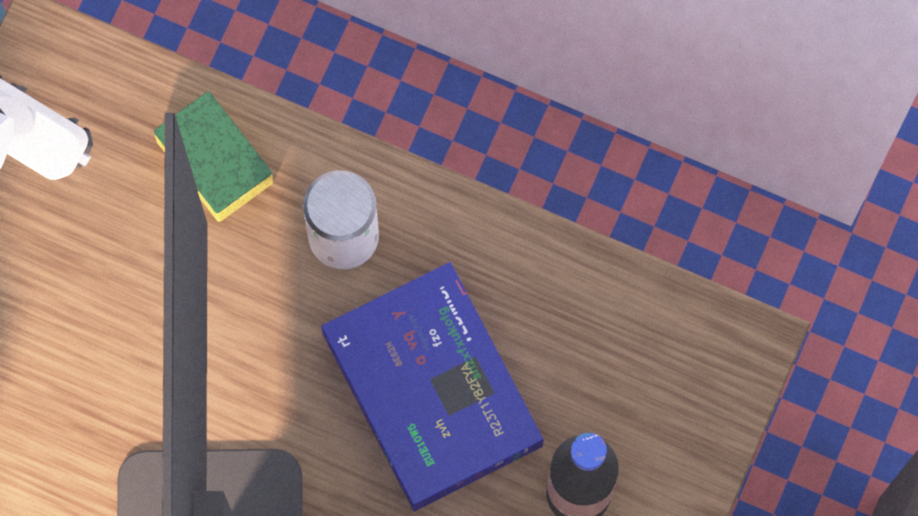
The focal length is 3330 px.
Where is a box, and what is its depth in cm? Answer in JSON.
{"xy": [432, 386], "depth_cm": 304.7}
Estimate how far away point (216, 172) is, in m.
3.10
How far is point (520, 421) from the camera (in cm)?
303.9
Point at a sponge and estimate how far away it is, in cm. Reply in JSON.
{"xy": [219, 157], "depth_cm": 309.8}
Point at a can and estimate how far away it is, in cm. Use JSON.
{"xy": [341, 219], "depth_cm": 299.8}
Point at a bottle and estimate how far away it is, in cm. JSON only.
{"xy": [581, 476], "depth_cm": 288.4}
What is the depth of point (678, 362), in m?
3.09
